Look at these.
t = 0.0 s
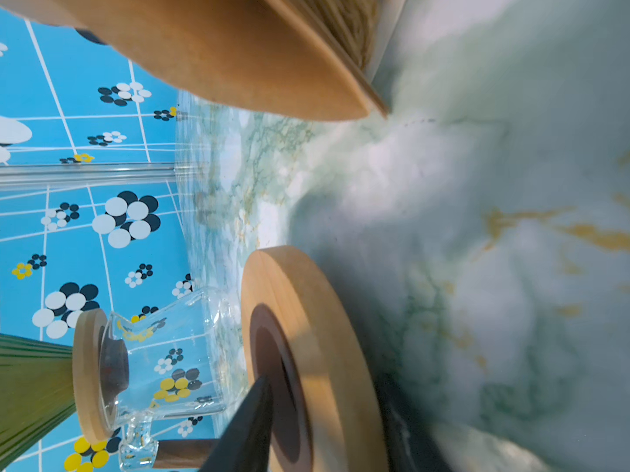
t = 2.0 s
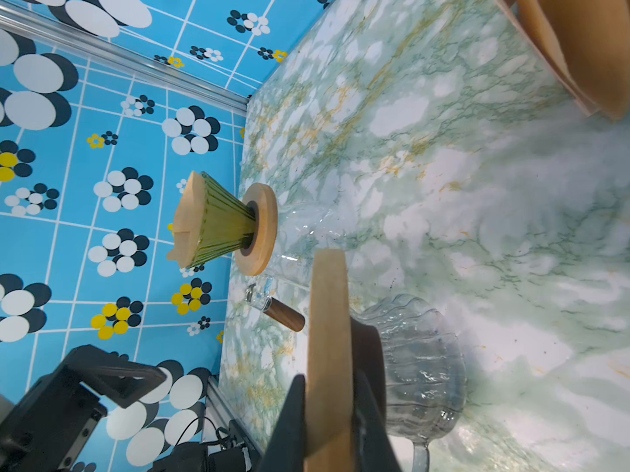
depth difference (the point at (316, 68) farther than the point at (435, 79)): 8.4 inches
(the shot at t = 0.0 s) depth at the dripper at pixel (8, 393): 8.4 inches
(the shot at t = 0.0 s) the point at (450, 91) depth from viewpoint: 2.4 inches
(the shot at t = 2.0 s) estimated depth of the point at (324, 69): 18.7 inches
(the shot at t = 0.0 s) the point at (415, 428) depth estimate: 2.9 inches
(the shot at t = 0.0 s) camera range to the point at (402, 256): 3.2 inches
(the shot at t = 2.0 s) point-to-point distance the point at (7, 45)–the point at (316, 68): 26.0 inches
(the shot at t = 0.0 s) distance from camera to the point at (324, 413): 3.1 inches
